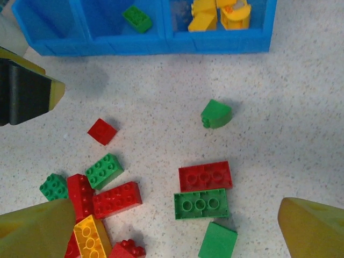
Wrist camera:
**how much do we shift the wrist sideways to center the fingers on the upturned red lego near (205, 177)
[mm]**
right 39 millimetres

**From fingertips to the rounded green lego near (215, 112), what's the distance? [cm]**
20.6 centimetres

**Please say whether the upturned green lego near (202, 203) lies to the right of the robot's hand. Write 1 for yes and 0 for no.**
1

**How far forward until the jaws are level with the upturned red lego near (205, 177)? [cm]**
14.4 centimetres

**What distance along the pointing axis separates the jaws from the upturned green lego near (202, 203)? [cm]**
12.4 centimetres

